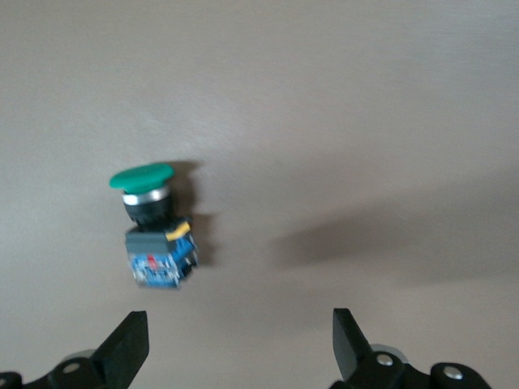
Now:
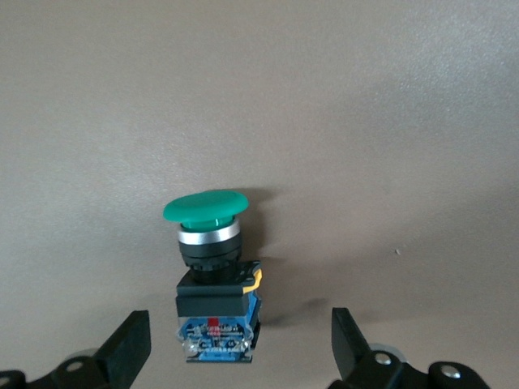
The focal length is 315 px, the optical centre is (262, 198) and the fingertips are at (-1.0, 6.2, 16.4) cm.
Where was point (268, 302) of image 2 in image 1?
[201, 248]
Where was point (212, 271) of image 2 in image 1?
[146, 223]
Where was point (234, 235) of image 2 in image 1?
[164, 197]
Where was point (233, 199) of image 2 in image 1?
[161, 170]
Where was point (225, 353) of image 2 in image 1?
[162, 282]
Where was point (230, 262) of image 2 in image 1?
[159, 217]
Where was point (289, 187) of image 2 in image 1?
[210, 160]
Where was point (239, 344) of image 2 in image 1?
[170, 276]
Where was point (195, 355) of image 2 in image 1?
[143, 282]
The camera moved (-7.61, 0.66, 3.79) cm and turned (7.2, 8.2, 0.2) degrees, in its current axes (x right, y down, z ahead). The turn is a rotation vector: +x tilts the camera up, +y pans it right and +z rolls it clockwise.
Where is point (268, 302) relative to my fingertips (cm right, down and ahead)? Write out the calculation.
Same point in image 1: (201, 248)
Lens distortion: small
Corrected for the turn = (201, 248) rotated by (-7.2, -8.2, -0.2) degrees = (150, 293)
Shift in x = 150 − 268 = -118 px
Pixels from centre = 150 − 262 = -112 px
Depth = (focal length × move right − pixels from centre × move ahead) ÷ shift = (315 × (-7.61) − (-112) × 3.79) ÷ (-118) = (-2397.15 − (-424.48)) ÷ (-118) = -1972.67 ÷ (-118) = 16.7 cm
Right of the camera = (x − centre x) × depth ÷ focal length = (268 − 262) × 16.7 ÷ 315 = 0.3 cm
Down from the camera = (y − centre y) × depth ÷ focal length = (302 − 198) × 16.7 ÷ 315 = 5.5 cm
Offset = (right, down, depth) − fingertips = (0.3, 5.5, 16.7) − (-1.0, 6.2, 16.4) = (1.3, -0.7, 0.3) cm
If I closed now, would that point be between the fingertips? yes
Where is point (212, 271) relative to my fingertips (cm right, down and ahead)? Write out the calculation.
Same point in image 1: (146, 223)
Lens distortion: small
Corrected for the turn = (146, 223) rotated by (-7.2, -8.2, -0.2) degrees = (89, 267)
Shift in x = 89 − 212 = -123 px
Pixels from centre = 89 − 262 = -173 px
Depth = (focal length × move right − pixels from centre × move ahead) ÷ shift = (315 × (-7.61) − (-173) × 3.79) ÷ (-123) = (-2397.15 − (-655.67)) ÷ (-123) = -1741.48 ÷ (-123) = 14.2 cm
Right of the camera = (x − centre x) × depth ÷ focal length = (212 − 262) × 14.2 ÷ 315 = -2.3 cm
Down from the camera = (y − centre y) × depth ÷ focal length = (271 − 198) × 14.2 ÷ 315 = 3.3 cm
Offset = (right, down, depth) − fingertips = (-2.3, 3.3, 14.2) − (-1.0, 6.2, 16.4) = (-1.3, -2.9, -2.2) cm
If I closed now, would that point be between the fingertips? no
